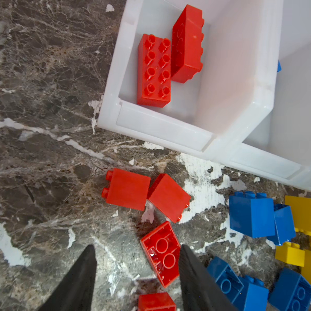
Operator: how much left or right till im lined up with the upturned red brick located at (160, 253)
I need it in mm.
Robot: 24 mm right
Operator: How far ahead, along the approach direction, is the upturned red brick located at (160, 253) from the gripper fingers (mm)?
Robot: 51 mm
